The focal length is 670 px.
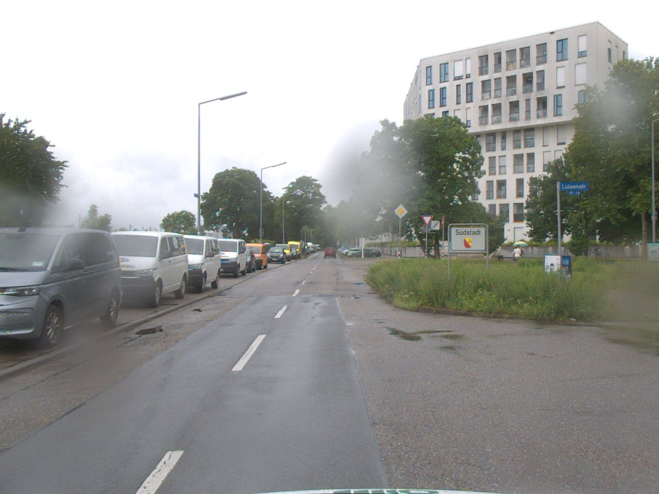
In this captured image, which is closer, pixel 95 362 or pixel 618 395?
pixel 618 395

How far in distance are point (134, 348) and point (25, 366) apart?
180cm

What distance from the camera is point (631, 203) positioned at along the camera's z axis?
168 feet

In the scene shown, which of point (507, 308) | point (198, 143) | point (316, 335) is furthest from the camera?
point (198, 143)

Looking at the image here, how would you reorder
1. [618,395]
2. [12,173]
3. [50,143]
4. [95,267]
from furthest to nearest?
1. [50,143]
2. [12,173]
3. [95,267]
4. [618,395]

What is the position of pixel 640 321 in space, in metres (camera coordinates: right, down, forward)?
(6.40, 1.47, 13.48)

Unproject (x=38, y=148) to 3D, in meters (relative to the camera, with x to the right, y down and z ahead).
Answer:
(-23.14, -7.45, 53.73)

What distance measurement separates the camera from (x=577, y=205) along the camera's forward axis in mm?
56652

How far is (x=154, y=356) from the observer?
983cm

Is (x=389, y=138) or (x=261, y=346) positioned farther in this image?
(x=389, y=138)

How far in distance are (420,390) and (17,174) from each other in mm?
53462

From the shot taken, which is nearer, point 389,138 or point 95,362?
point 95,362

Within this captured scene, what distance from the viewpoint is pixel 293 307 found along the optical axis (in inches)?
654

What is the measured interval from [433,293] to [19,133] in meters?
49.7

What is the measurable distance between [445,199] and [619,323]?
4252 cm

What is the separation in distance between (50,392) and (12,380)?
3.76 feet

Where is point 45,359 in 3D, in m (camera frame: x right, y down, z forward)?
(-4.19, 1.58, 9.95)

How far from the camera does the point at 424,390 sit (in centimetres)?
706

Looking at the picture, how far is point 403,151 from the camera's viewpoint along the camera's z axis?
5472 centimetres

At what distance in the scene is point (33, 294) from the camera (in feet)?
34.4

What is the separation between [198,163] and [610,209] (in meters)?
36.6

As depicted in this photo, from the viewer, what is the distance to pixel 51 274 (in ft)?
35.9

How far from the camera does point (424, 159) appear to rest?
55.2 metres
